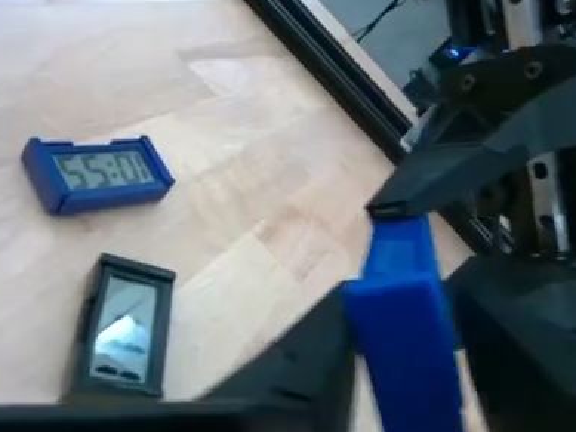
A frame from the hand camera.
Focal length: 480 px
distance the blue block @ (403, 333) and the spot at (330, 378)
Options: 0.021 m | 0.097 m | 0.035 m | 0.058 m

0.021 m

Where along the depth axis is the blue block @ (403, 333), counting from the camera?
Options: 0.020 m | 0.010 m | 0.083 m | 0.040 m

0.083 m

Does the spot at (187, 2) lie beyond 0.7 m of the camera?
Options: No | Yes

No

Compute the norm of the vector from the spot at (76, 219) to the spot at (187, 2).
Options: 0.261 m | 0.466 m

0.261 m

